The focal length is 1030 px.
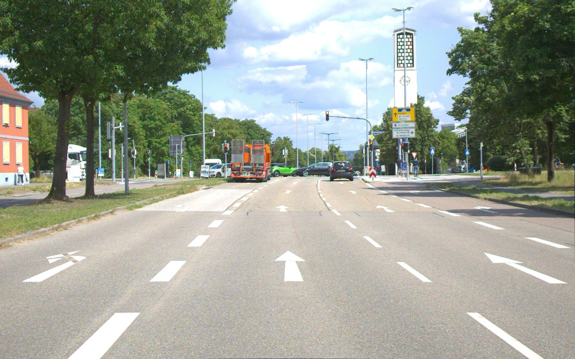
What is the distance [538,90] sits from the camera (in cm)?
4918

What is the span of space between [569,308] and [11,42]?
28588 mm

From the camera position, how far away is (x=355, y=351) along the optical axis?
8.34m

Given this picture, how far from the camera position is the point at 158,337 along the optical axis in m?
8.94

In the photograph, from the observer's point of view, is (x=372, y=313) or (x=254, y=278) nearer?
(x=372, y=313)

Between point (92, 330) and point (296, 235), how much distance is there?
12.9 meters

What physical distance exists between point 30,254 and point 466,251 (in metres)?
7.75

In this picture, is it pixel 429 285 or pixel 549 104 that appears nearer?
pixel 429 285

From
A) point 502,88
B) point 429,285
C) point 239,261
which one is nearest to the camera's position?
point 429,285

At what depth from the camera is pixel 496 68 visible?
56.4 metres

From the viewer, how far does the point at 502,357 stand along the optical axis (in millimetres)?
8209

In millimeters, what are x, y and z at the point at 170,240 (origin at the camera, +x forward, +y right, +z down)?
(20580, -2308, 1283)

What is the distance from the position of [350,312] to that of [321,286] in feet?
7.30

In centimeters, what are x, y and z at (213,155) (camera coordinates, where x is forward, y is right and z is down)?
(7783, -542, -155)

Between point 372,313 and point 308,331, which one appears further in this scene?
point 372,313

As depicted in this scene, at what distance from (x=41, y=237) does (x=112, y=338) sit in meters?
12.7

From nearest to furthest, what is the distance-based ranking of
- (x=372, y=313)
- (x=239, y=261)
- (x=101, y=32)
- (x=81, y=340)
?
(x=81, y=340)
(x=372, y=313)
(x=239, y=261)
(x=101, y=32)

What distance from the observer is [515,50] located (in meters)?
48.6

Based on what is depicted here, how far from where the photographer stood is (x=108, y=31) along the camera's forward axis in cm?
3599

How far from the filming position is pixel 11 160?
239 ft

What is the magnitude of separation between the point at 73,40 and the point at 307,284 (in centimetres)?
2309

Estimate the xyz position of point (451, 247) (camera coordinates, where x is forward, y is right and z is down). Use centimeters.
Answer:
(1954, 316, 137)

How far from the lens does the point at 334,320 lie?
9.99 meters
